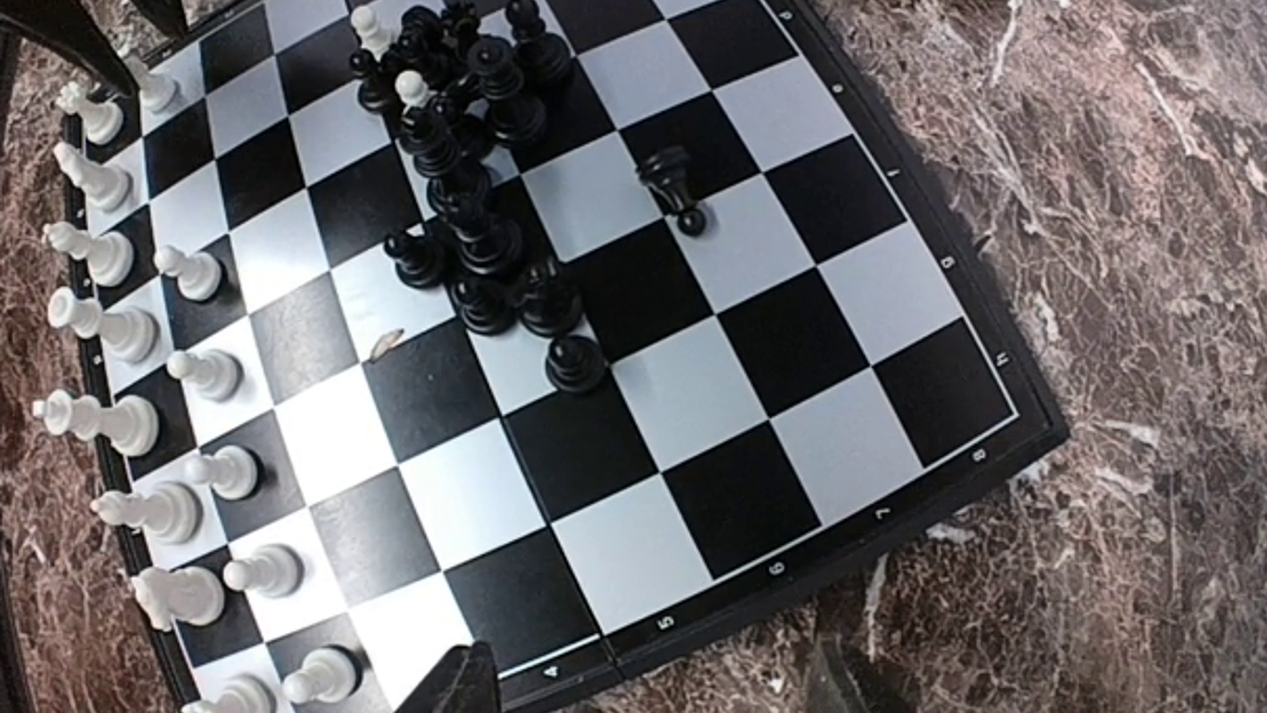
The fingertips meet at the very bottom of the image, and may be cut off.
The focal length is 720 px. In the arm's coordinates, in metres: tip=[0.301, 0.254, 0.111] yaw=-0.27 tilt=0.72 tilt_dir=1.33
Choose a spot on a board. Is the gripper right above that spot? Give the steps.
Board: at (824, 383)
Going straight down, the gripper lands at: (660, 607)
Offset right in the picture ≈ 0.044 m
Offset up in the picture ≈ 0.058 m
Picture right, in the arm's axes = (cos(yaw), sin(yaw)) = (cos(-0.27), sin(-0.27)) = (0.964, -0.267)
Picture up, in the arm's axes = (-sin(yaw), cos(yaw)) = (0.267, 0.964)
Move = offset right · picture right + offset up · picture up = 0.044 · (0.964, -0.267) + 0.058 · (0.267, 0.964) = (0.058, 0.044) m
New position = tip + move = (0.301, 0.254) + (0.058, 0.044) = (0.359, 0.298) m
Distance to move = √(0.058² + 0.044²) = 0.073 m
Lined up (within 0.02 m)? 0.073 ≥ 0.02, so no
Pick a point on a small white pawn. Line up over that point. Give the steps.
Small white pawn: at (243, 707)
Going straight down, the gripper lands at: (660, 607)
Offset right in the picture ≈ -0.117 m
Offset up in the picture ≈ -0.039 m
Picture right, in the arm's axes = (cos(yaw), sin(yaw)) = (cos(-0.27), sin(-0.27)) = (0.964, -0.267)
Picture up, in the arm's axes = (-sin(yaw), cos(yaw)) = (0.267, 0.964)
Move = offset right · picture right + offset up · picture up = -0.117 · (0.964, -0.267) + (-0.039) · (0.267, 0.964) = (-0.123, -0.006) m
New position = tip + move = (0.301, 0.254) + (-0.123, -0.006) = (0.178, 0.248) m
Distance to move = √((-0.123)² + (-0.006)²) = 0.123 m
Lined up before the move (within 0.02 m)? 0.123 ≥ 0.02, so no
